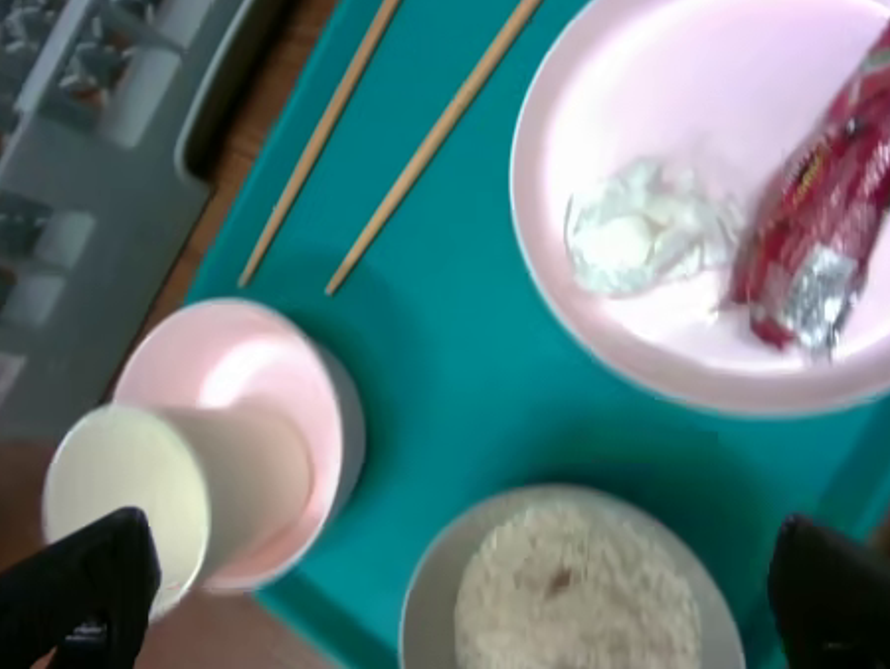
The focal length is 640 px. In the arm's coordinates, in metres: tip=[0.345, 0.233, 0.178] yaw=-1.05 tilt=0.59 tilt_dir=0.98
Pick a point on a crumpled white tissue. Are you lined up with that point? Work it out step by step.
Crumpled white tissue: at (635, 234)
Where the gripper would land: (584, 431)
Gap right in the image ≈ 0.024 m
Gap up in the image ≈ 0.075 m
Image right, in the arm's axes = (cos(yaw), sin(yaw)) = (cos(-1.05), sin(-1.05)) = (0.498, -0.867)
Image up, in the arm's axes = (-sin(yaw), cos(yaw)) = (0.867, 0.498)
Move = gap right * image right + gap up * image up = 0.024 * (0.498, -0.867) + 0.075 * (0.867, 0.498) = (0.077, 0.017) m
Target = tip + move = (0.345, 0.233) + (0.077, 0.017) = (0.422, 0.250) m
Length of the move = sqrt(0.077^2 + 0.017^2) = 0.079 m
Lined up (within 0.02 m)? 0.079 >= 0.02, so no
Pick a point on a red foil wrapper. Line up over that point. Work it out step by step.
Red foil wrapper: at (841, 175)
Where the gripper would land: (584, 431)
Gap right in the image ≈ 0.095 m
Gap up in the image ≈ 0.095 m
Image right, in the arm's axes = (cos(yaw), sin(yaw)) = (cos(-1.05), sin(-1.05)) = (0.498, -0.867)
Image up, in the arm's axes = (-sin(yaw), cos(yaw)) = (0.867, 0.498)
Move = gap right * image right + gap up * image up = 0.095 * (0.498, -0.867) + 0.095 * (0.867, 0.498) = (0.130, -0.035) m
Target = tip + move = (0.345, 0.233) + (0.130, -0.035) = (0.475, 0.198) m
Length of the move = sqrt(0.130^2 + (-0.035)^2) = 0.135 m
Lined up to begin with (within 0.02 m)? 0.135 >= 0.02, so no
